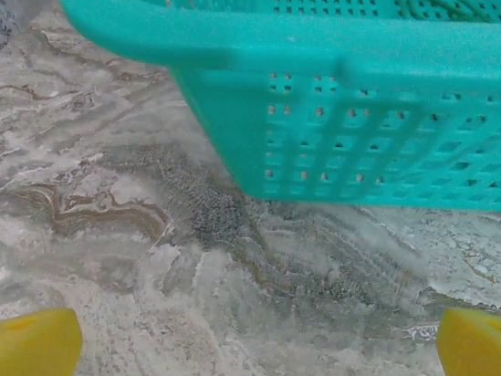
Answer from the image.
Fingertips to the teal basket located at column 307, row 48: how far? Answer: 6.8 centimetres
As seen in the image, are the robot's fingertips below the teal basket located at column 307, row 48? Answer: yes
